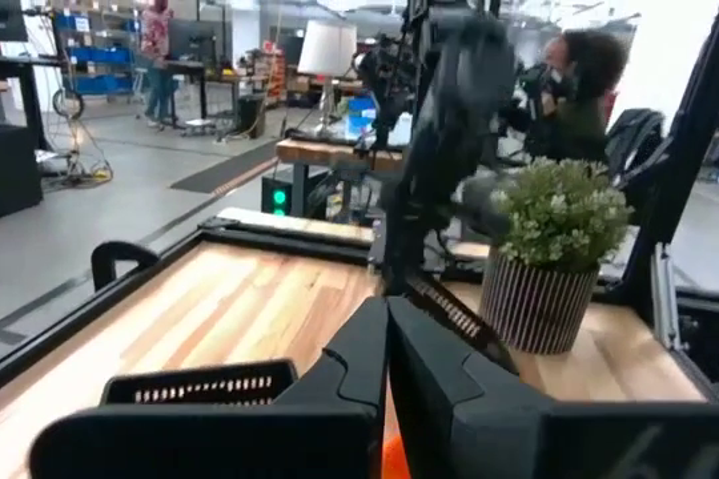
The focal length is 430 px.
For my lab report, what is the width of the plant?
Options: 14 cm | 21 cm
14 cm

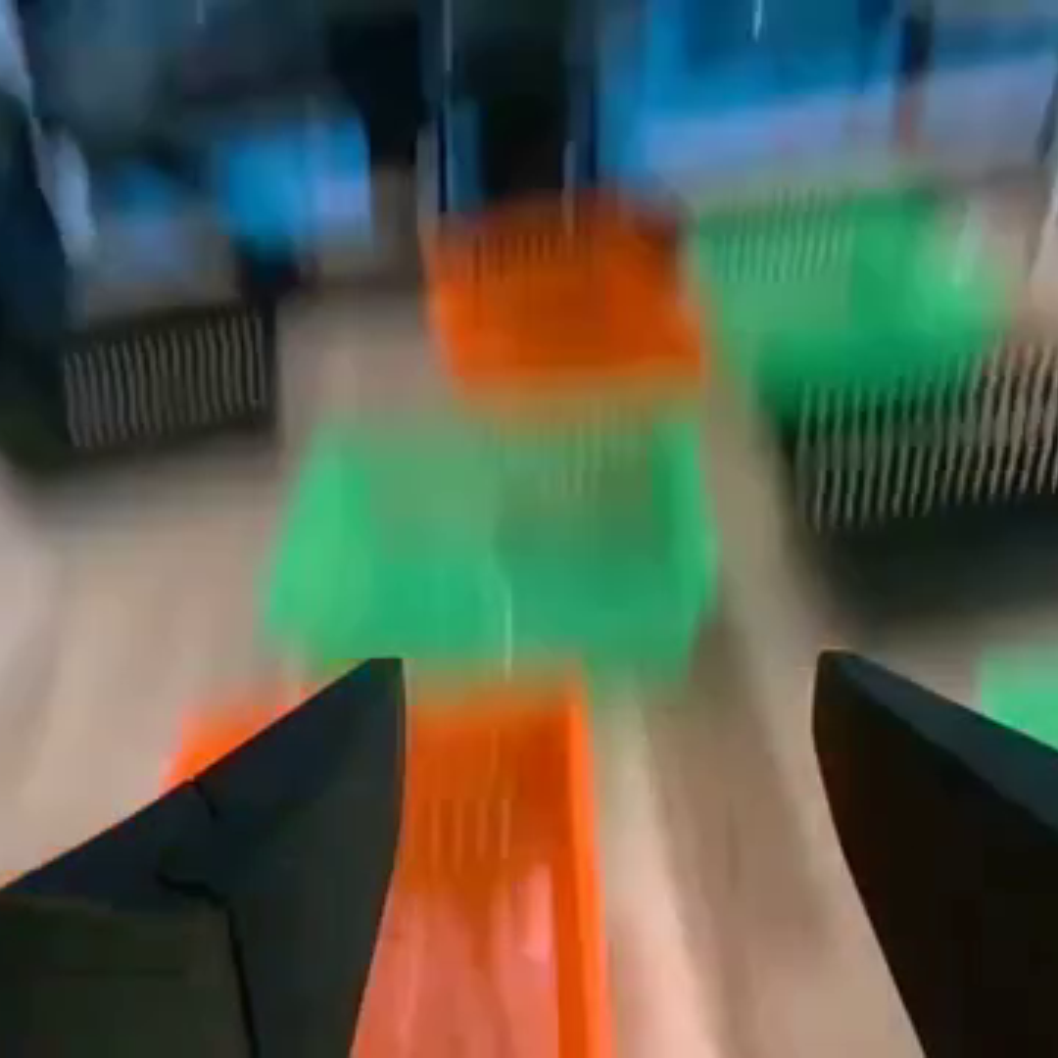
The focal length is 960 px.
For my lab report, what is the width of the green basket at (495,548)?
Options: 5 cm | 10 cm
10 cm

